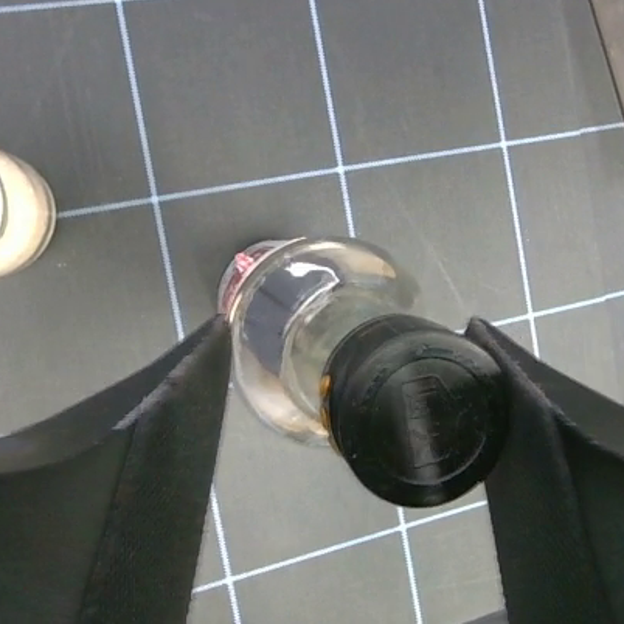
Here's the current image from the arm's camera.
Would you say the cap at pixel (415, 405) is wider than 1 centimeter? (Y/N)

Y

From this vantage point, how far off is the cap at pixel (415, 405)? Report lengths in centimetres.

10.3

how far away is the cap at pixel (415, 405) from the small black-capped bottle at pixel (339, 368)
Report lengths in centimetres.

1.7

